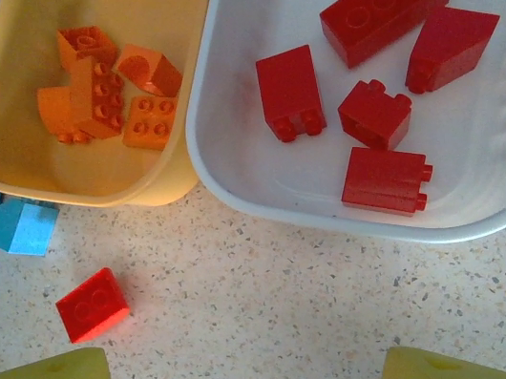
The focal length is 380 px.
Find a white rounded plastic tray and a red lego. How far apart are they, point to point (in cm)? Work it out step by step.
White rounded plastic tray: pixel (478, 127), depth ≈ 20.1 cm
Red lego: pixel (287, 75), depth ≈ 20.8 cm
Offset across the image ≈ 10.7 cm
Depth offset = 20.8 − 20.1 = 0.7 cm
Total distance = √(offset across the image² + depth offset²) = √(10.7² + 0.7²) = 10.7 cm
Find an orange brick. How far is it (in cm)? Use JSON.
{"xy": [143, 66], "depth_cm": 25.0}
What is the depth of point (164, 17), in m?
0.282
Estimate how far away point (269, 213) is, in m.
0.169
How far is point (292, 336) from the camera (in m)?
0.223
